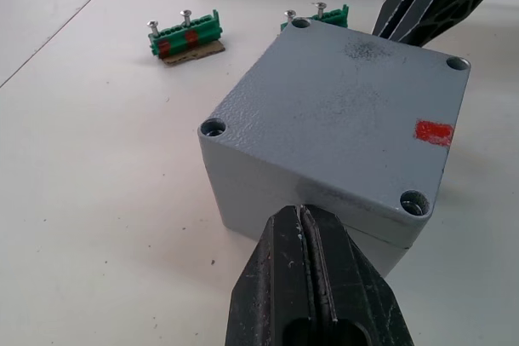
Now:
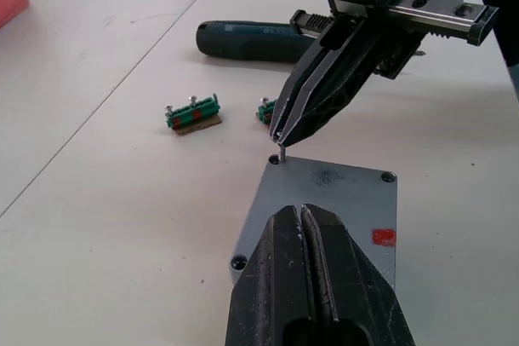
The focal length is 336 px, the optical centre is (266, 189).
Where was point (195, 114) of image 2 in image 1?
[189, 37]
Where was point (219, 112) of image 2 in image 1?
[222, 38]
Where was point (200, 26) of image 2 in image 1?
out of view
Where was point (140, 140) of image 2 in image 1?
[116, 71]
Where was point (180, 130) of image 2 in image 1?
[170, 59]
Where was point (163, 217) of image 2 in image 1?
[150, 171]
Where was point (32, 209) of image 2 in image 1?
out of view
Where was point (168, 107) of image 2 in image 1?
[153, 24]
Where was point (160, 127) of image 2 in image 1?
[141, 56]
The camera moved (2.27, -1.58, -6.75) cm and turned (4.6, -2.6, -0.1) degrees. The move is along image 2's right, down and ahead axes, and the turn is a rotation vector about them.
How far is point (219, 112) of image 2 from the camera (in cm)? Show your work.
Match in image 1: (222, 38)
Lens distortion: small
Without the rotation = (222, 38) rotated by (-4.6, 2.6, 0.1) degrees = (239, 70)
Shift in y = 70 - 112 = -42 px
Pixels from centre = 70 - 189 = -119 px
Depth = (focal length · move down - pixels from centre · move ahead) / shift = (336 · (-1.58) - (-119) · (-6.75)) / (-42) = (-530.88 - 803.25) / (-42) = -1334.13 / (-42) = 31.8 cm
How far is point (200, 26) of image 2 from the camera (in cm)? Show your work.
Match in image 1: out of view, so can't triangulate
Depth ≈ 35.9 cm
